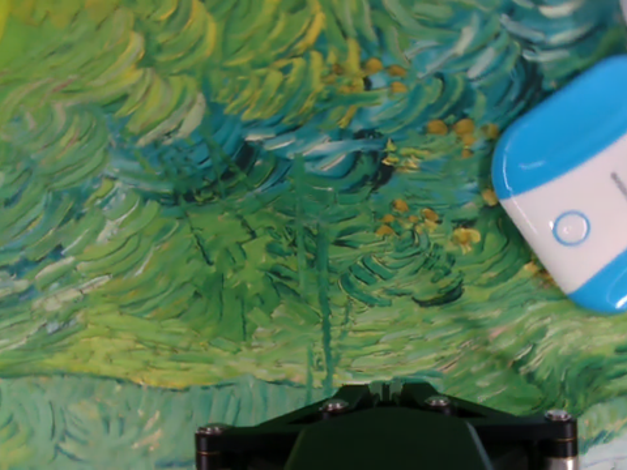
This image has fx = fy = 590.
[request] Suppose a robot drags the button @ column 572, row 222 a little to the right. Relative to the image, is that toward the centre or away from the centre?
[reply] away from the centre
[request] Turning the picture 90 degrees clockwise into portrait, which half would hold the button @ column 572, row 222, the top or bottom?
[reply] bottom
